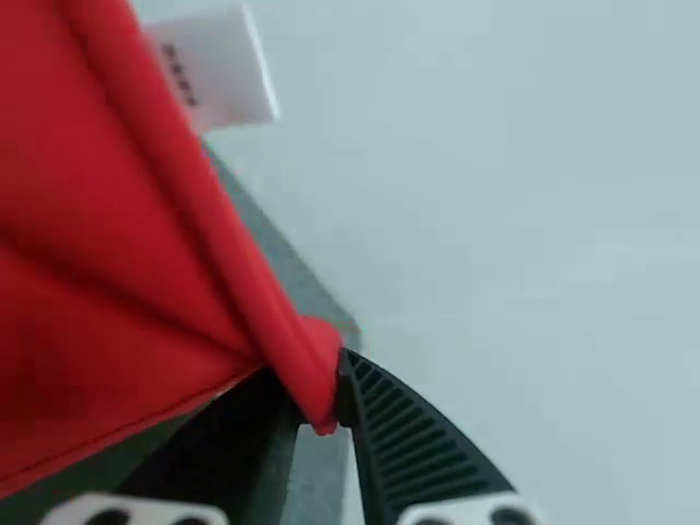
| the surface at (595, 373) camera depth | 65.5 centimeters |
| nearer of the surface at (314, 219) and the surface at (445, 129) | the surface at (445, 129) |
| Euclidean the surface at (445, 129)–the surface at (377, 226) | 16.5 centimeters |
| the surface at (410, 15) camera range | 50.3 centimeters |
| distant one of the surface at (377, 226), the surface at (501, 102) | the surface at (377, 226) |
| estimated depth of the surface at (388, 146) | 59.7 centimeters |
| point-to-point distance the surface at (388, 146)–the surface at (314, 219) | 15.2 centimeters |
| est. distance the surface at (410, 15) to the surface at (595, 373) | 49.8 centimeters |
